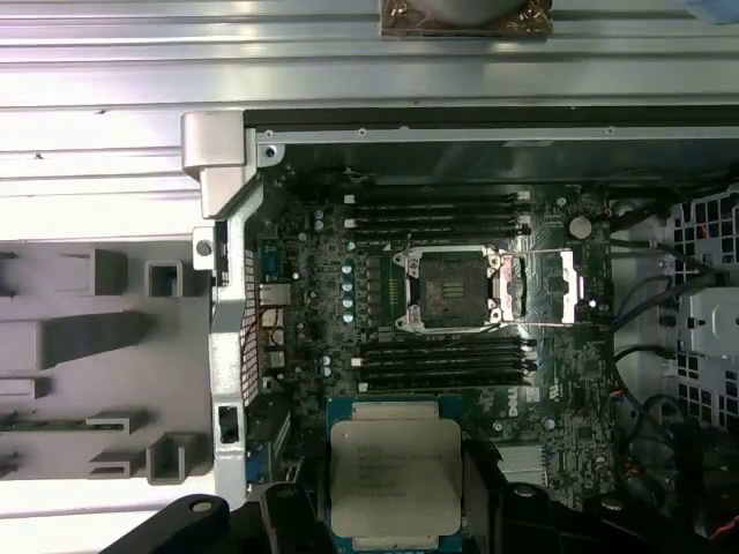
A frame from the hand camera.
<question>Which is further into the scene, the spot at [84, 60] or the spot at [469, 486]? Answer in a sentence.</question>
<answer>Comparing the spot at [469, 486] and the spot at [84, 60], the more distant object is the spot at [84, 60].</answer>
<question>In this picture, how far from the camera is the spot at [321, 389]? Answer in a sentence.</question>
<answer>In this image, the depth of the spot at [321, 389] is roughly 39.5 centimeters.</answer>
<question>What is the distance between the camera and the spot at [69, 376]? Answer in a sentence.</question>
<answer>From the lens, the spot at [69, 376] is about 39.9 centimeters away.</answer>
<question>Along the viewing direction, how far away is the spot at [291, 299]? Answer in a sentence.</question>
<answer>In this image, the depth of the spot at [291, 299] is roughly 38.6 centimeters.</answer>
<question>Judge whether the spot at [50, 403] lies more than 54 centimeters away from the camera.</question>
<answer>No.</answer>
